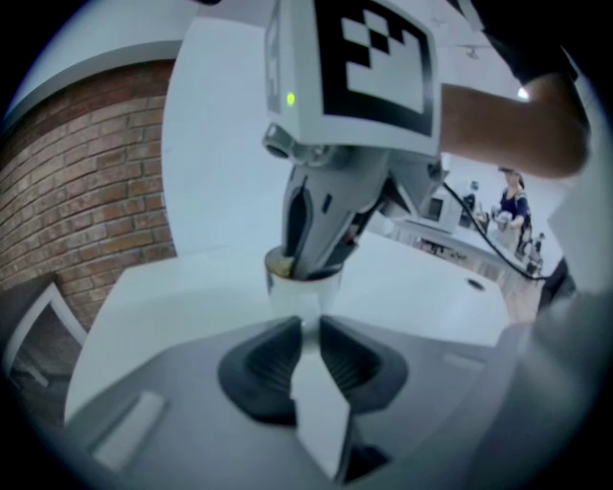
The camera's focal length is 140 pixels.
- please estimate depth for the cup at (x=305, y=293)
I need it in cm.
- I'd estimate 10.9 cm.
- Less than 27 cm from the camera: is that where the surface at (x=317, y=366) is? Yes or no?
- Yes
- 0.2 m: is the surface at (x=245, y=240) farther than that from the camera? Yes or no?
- Yes
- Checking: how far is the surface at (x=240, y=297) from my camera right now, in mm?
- Roughly 211 mm.
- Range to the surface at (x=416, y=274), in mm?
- Roughly 291 mm.
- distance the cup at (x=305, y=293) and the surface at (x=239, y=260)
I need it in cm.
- Around 25.5 cm.
